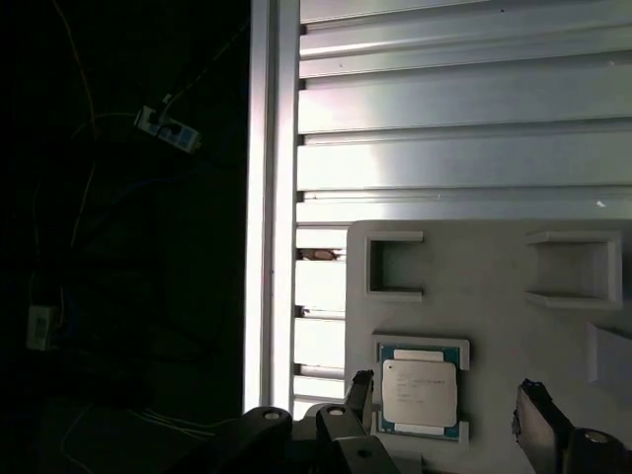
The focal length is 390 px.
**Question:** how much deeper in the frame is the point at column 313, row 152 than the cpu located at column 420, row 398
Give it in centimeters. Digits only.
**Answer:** 3.5

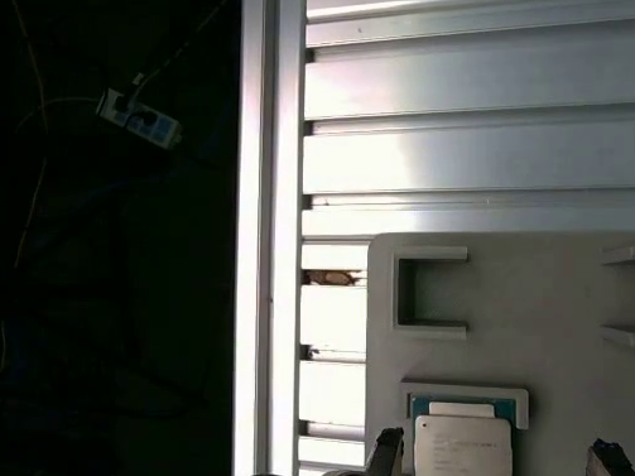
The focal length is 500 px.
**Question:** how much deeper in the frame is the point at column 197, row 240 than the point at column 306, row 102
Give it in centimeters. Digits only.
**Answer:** 90.2

